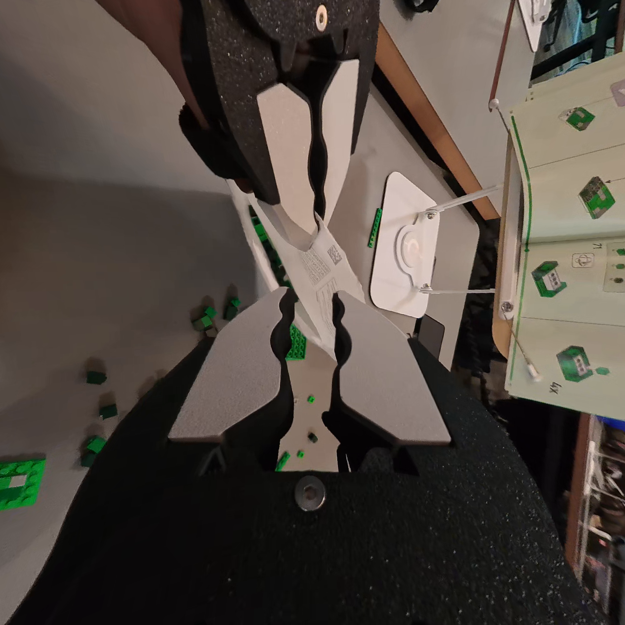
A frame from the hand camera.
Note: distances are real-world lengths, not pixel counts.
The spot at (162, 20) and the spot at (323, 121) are 6.3 centimetres apart.
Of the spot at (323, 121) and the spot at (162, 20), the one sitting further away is the spot at (323, 121).
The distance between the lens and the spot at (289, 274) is 16.0 centimetres.
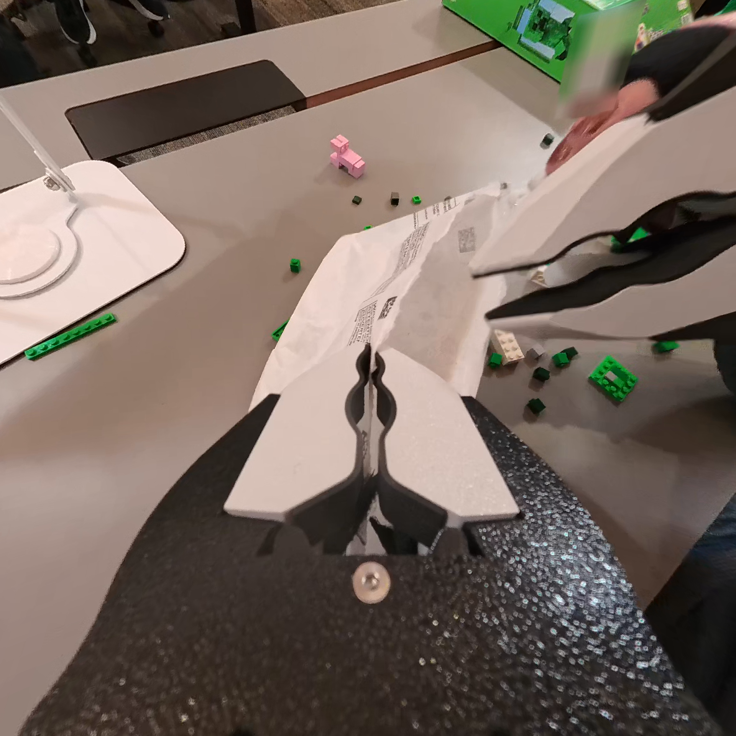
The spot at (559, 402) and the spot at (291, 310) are 24.9 centimetres apart.
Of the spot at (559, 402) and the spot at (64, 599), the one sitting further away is the spot at (559, 402).
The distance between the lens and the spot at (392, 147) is 37.3 centimetres.
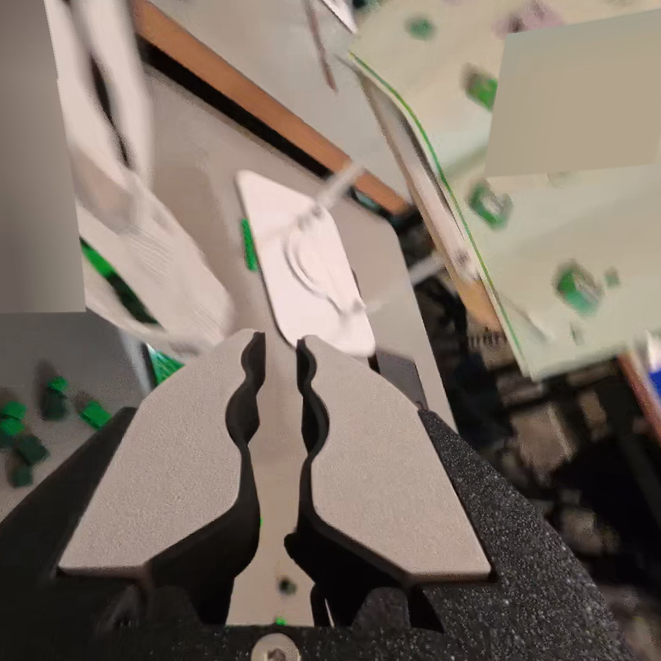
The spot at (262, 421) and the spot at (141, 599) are 30.1 centimetres apart.
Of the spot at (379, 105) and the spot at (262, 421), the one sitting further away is the spot at (379, 105).
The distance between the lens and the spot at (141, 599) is 5.5 centimetres.
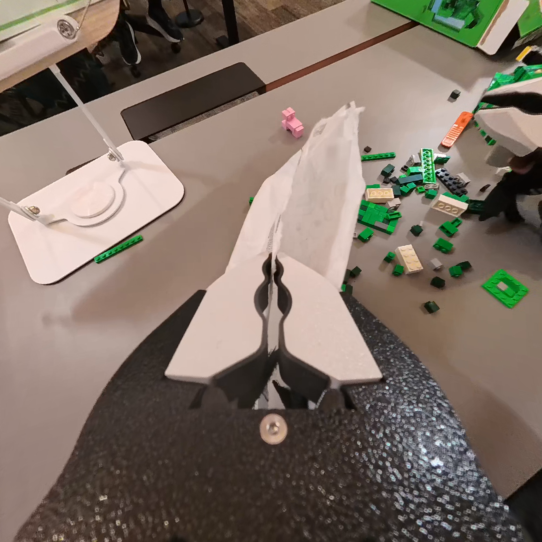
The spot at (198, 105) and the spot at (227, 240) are 28.9 centimetres apart.
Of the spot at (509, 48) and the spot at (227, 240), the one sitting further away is the spot at (509, 48).
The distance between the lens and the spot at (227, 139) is 37.1 centimetres.
